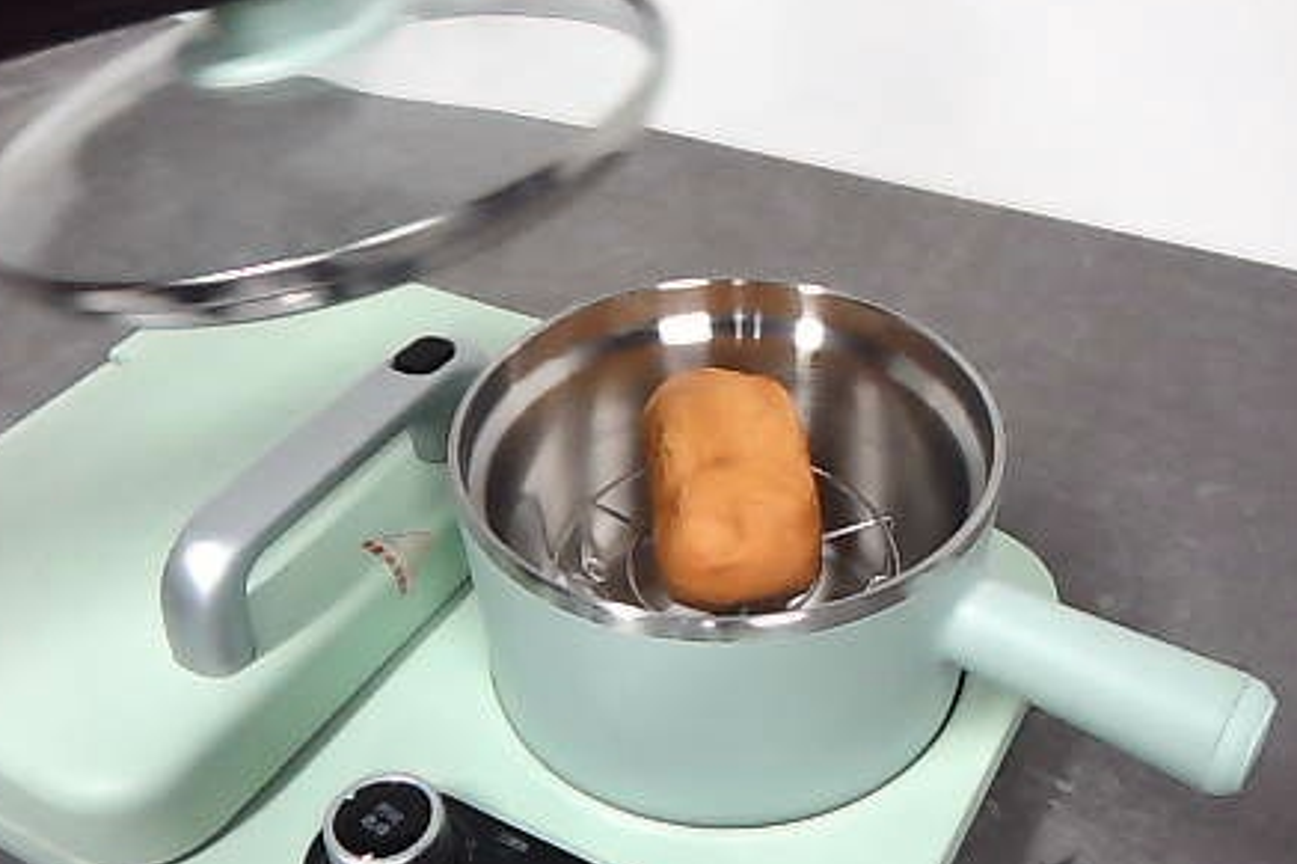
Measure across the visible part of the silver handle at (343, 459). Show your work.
True span ≈ 13.0 cm
Endpoints: (169, 643), (456, 342)
Span in pixels = √((456 - 169)² + (643 - 342)²) = 416 px
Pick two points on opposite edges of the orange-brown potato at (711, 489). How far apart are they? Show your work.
True span ≈ 4.7 cm
Endpoints: (650, 495), (813, 480)
Span in pixels = √((813 - 650)² + (495 - 480)²) = 164 px
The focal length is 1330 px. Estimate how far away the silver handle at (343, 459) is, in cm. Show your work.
Depth = focal length · true span / span in pixels = 1330 · 13.0 / 416 = 41.6 cm
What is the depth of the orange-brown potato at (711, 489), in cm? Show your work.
Depth = focal length · true span / span in pixels = 1330 · 4.7 / 164 = 38.1 cm
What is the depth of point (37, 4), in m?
0.278
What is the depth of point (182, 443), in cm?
46.6
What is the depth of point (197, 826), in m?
0.377
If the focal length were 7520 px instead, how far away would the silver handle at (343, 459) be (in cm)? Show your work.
Depth = focal length · true span / span in pixels = 7520 · 13.0 / 416 = 235.0 cm
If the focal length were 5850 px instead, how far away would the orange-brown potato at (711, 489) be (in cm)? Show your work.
Depth = focal length · true span / span in pixels = 5850 · 4.7 / 164 = 167.7 cm
